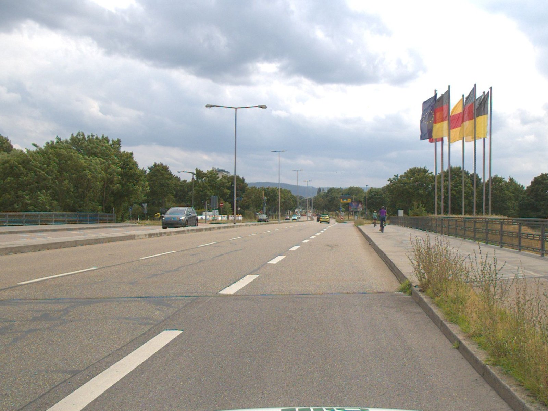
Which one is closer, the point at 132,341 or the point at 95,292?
the point at 132,341

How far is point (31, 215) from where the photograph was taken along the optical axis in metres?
54.2

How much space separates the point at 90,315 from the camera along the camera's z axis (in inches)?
306

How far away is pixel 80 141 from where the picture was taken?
212 feet

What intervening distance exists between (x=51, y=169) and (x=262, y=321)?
4985cm

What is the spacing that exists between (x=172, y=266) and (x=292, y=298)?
5371 millimetres

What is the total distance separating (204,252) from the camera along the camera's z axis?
63.2 feet

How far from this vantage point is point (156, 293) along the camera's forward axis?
969cm

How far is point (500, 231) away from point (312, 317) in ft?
49.2

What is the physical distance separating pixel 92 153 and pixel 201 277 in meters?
54.0

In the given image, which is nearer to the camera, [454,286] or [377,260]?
[454,286]

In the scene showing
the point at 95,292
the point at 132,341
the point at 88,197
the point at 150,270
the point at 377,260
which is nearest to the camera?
the point at 132,341

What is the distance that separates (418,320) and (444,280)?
80cm

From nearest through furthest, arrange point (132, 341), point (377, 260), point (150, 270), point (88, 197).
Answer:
point (132, 341)
point (150, 270)
point (377, 260)
point (88, 197)

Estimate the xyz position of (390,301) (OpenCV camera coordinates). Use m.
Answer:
(2.02, 1.58, 9.51)

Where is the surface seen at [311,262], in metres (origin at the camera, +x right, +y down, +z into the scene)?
(1.11, 1.61, 16.27)

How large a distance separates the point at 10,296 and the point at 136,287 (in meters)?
2.13

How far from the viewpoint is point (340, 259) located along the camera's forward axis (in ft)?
57.8

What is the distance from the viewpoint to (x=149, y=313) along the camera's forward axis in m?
7.99

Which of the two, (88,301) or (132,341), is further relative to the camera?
(88,301)

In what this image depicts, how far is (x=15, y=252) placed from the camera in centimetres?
1585

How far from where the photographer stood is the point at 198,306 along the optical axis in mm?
8577

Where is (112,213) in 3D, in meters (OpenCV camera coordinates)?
(-18.53, 0.87, 64.21)
